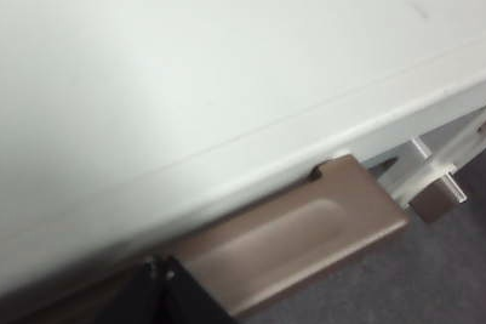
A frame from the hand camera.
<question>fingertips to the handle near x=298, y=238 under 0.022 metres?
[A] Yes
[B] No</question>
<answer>B</answer>
